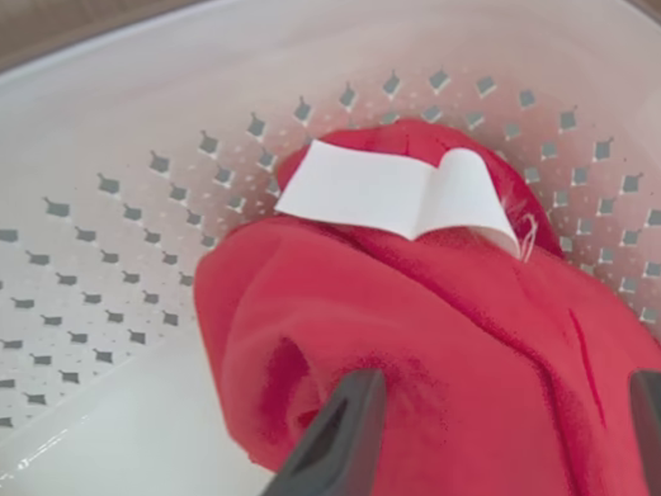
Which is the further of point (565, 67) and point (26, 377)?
point (26, 377)

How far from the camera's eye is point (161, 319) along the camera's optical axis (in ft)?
0.900

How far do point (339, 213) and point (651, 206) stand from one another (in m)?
0.089

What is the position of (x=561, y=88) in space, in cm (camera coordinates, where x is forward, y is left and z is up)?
(17.2, -6.4, 4.6)

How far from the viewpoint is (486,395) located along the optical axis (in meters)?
0.139

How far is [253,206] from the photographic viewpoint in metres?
0.235

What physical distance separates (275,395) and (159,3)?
0.298 feet

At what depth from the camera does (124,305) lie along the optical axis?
0.255 metres

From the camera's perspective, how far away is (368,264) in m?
0.164

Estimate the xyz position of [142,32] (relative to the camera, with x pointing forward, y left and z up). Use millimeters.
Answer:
(156, 38, 45)

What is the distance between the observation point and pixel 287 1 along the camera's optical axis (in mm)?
161

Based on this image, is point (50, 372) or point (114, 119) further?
point (50, 372)

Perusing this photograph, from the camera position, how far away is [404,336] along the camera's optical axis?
0.147 meters

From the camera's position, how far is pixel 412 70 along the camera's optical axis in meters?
0.191

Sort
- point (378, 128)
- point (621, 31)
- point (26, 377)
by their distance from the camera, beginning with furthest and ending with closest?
point (26, 377)
point (378, 128)
point (621, 31)

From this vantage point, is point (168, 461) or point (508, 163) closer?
point (508, 163)

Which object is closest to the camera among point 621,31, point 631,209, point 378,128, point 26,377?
point 621,31

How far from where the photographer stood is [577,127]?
0.177 m

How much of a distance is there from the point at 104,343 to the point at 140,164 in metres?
0.099

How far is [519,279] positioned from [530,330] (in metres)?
0.018

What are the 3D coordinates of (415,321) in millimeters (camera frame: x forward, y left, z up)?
(151, -20, -17)
